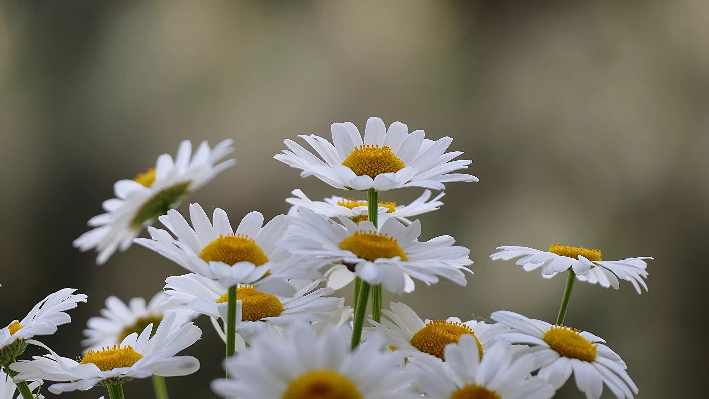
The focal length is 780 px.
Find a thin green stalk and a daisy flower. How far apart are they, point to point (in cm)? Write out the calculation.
Thin green stalk: at (374, 219), depth ≈ 19.2 cm
Daisy flower: at (377, 158), depth ≈ 20.2 cm
Difference across the image ≈ 1.6 cm
Depth difference = 20.2 − 19.2 = 1.0 cm
Straight-line distance = √(difference across the image² + depth difference²) = √(1.6² + 1.0²) = 1.9 cm
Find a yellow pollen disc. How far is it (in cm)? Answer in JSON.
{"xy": [441, 337], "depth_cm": 19.3}
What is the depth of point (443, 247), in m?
0.179
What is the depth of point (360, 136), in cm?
22.1
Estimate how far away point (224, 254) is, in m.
0.177
